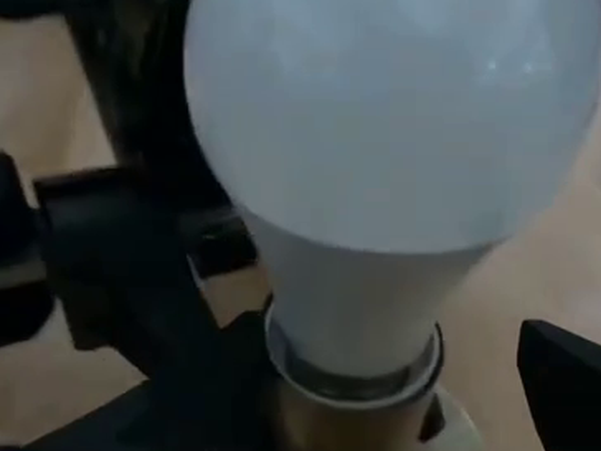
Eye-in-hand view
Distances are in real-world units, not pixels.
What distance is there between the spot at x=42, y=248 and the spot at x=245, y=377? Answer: Around 7.1 centimetres
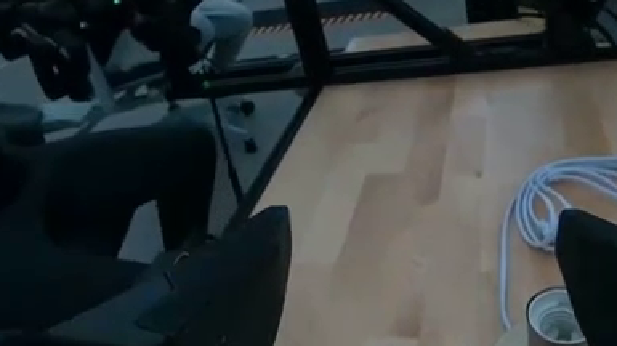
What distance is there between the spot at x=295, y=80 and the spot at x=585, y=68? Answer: Around 40.8 centimetres
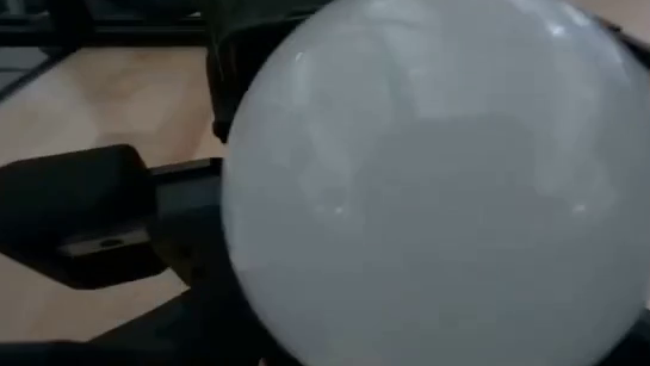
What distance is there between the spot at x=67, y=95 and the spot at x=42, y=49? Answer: Around 15.4 centimetres
